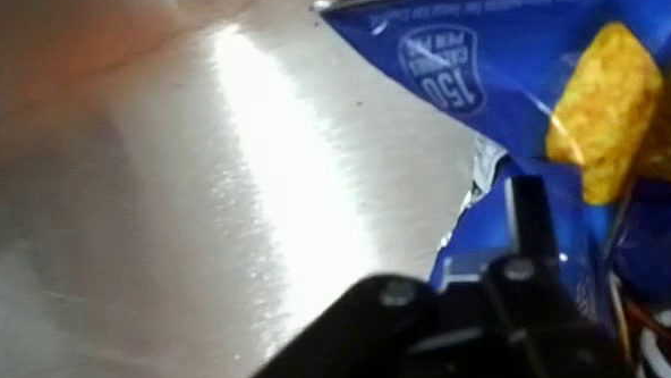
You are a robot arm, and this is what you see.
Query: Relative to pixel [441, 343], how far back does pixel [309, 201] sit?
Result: about 5.1 inches
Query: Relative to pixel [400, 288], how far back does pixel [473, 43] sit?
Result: about 1.0 inches
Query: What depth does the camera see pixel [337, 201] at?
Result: about 9.5 inches
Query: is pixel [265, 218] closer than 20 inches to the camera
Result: yes
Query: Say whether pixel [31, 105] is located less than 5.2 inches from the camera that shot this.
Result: no
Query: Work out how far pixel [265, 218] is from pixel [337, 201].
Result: about 0.9 inches
